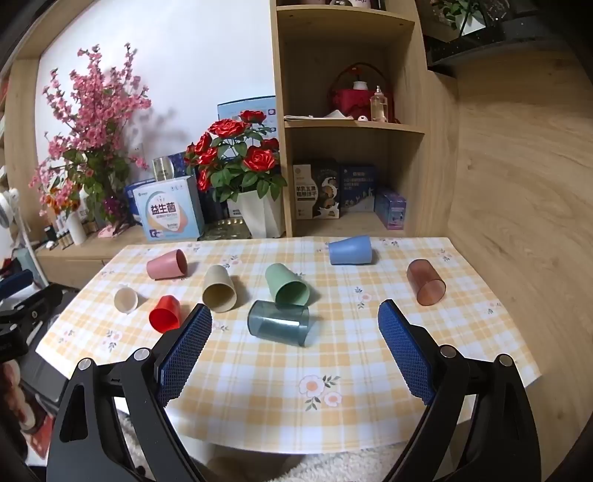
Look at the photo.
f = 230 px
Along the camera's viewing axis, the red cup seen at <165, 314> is 409mm out.
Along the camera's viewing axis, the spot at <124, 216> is 993mm out.
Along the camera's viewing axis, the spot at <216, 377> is 312mm out.
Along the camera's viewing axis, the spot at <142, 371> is 60mm out.
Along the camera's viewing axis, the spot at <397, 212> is 755mm out.
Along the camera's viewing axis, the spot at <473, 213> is 499mm out.
